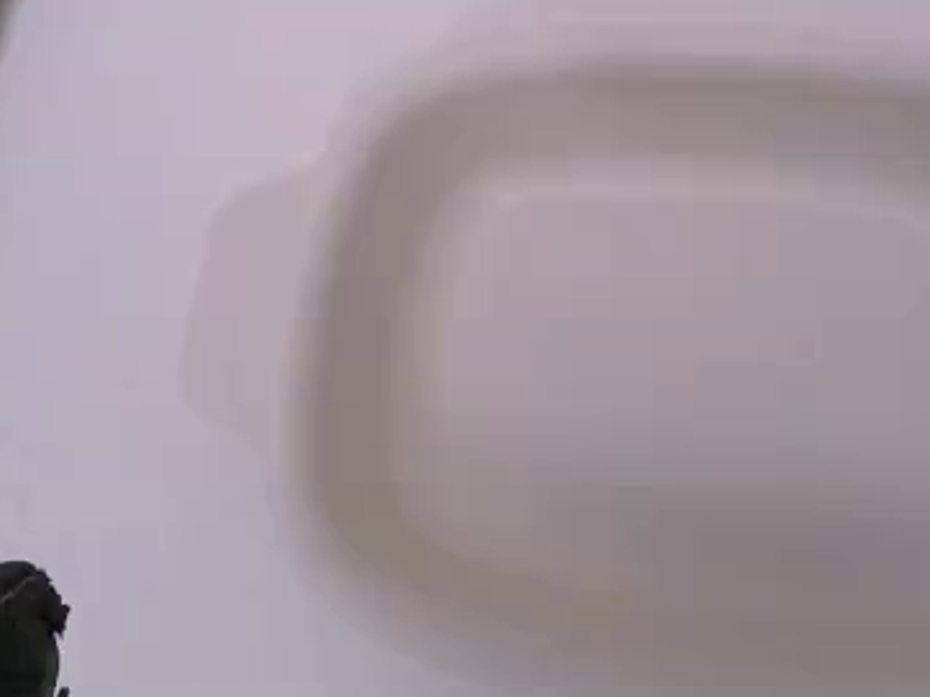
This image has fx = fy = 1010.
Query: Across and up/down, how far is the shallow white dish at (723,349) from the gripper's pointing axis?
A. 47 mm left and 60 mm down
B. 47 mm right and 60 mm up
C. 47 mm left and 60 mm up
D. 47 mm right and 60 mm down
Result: D
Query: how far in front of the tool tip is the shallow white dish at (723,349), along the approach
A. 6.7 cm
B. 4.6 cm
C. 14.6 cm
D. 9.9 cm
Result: C
